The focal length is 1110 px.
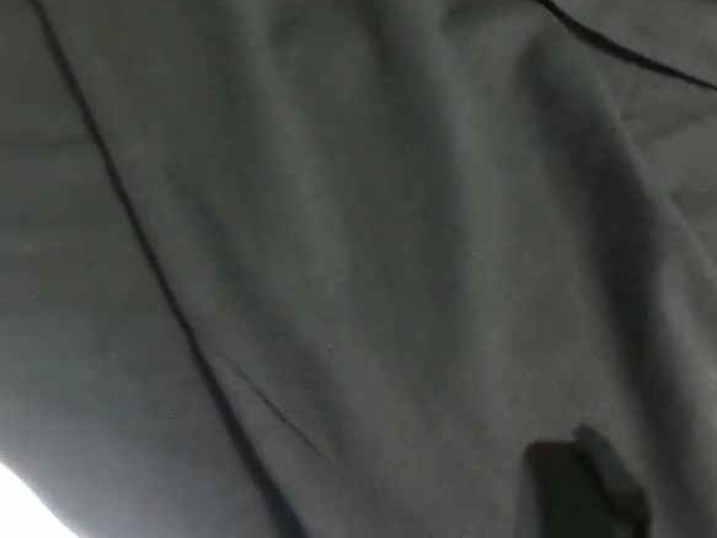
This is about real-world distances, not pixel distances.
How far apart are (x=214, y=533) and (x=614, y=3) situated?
0.232 m

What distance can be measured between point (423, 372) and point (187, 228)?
0.286 feet

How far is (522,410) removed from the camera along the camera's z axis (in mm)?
355

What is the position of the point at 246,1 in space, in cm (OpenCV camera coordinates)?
(-3.8, -9.1, 37.6)

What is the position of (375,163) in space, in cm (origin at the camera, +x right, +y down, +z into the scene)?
(0.6, -3.5, 36.9)

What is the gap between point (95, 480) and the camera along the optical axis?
323mm

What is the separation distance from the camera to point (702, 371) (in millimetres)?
371

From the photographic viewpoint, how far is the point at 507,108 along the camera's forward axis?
38.4 centimetres

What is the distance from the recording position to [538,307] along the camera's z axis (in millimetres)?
366

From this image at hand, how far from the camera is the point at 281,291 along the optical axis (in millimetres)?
350

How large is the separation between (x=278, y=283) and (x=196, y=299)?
0.087 feet

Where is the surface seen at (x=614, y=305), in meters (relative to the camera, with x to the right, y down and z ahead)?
(0.084, 0.012, 0.371)

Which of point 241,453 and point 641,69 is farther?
point 641,69

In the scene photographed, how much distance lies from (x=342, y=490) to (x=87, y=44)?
6.48 inches

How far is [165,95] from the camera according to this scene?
0.361 m

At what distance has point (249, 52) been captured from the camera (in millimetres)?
371

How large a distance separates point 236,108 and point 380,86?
5.0 cm

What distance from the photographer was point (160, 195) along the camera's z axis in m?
0.351

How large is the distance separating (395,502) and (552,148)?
0.433 feet
